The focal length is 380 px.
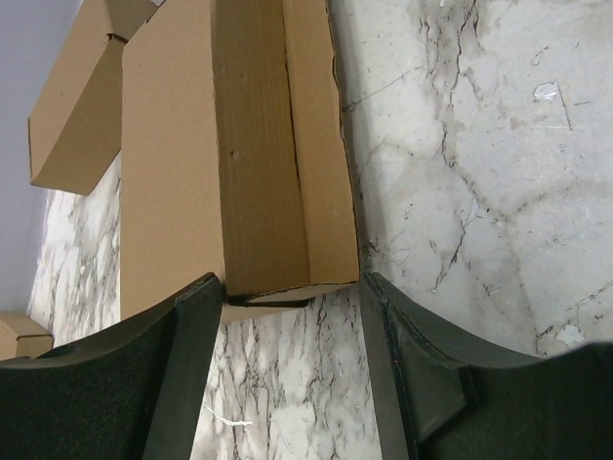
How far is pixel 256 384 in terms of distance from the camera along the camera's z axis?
20.4cm

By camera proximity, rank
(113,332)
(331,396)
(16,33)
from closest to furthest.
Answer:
1. (113,332)
2. (331,396)
3. (16,33)

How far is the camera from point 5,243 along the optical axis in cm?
48.1

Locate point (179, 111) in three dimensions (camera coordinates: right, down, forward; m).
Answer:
(-0.062, -0.057, 0.185)

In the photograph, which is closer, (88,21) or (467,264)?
(467,264)

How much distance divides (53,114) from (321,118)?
0.954 feet

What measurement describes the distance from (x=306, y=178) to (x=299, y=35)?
0.262 feet

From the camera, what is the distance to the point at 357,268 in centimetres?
16.3

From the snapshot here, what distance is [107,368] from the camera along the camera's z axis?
0.211 feet

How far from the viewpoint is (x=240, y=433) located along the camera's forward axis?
207 millimetres

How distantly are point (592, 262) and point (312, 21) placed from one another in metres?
0.167

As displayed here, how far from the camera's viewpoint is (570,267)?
0.121m

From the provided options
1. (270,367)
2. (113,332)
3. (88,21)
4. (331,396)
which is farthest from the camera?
(88,21)

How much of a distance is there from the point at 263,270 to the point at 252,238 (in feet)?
0.045

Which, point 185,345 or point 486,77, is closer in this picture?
point 185,345

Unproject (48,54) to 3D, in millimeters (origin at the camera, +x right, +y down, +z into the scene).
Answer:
(-344, -234, 508)

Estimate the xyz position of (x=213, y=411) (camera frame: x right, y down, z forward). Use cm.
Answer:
(-5.5, 10.7, 22.4)

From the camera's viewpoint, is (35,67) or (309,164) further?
(35,67)

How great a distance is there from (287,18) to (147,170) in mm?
111

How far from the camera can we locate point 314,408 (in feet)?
0.583

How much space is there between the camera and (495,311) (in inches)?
5.26

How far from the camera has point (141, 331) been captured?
0.087 m

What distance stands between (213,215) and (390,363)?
93 millimetres
